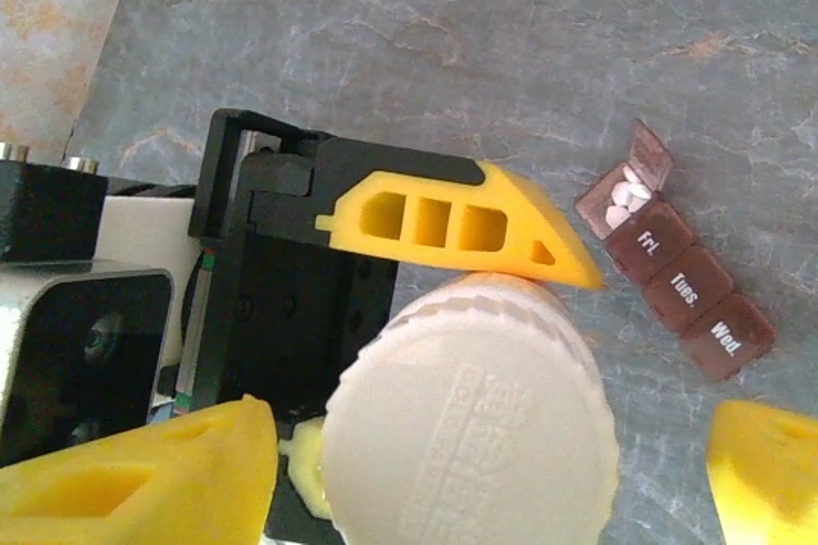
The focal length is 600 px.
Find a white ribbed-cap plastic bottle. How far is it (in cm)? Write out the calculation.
Position in the image: (472, 457)
Edges: (325, 424), (612, 424)
Size in the image = 612 - 325 = 287 px
Actual size ≈ 3.9 cm
Distance from the camera = focal length * actual size / size in the image = 600 * 3.9 / 287 = 8.2 cm
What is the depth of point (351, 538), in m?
0.079
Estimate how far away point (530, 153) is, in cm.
35.6
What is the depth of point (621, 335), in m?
0.324
